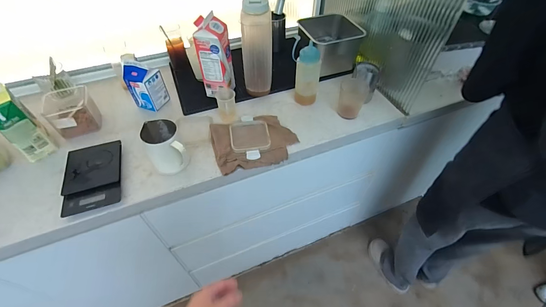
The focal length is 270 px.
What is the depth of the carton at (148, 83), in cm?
77.6
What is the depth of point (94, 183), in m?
0.623
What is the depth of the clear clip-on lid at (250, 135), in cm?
72.5
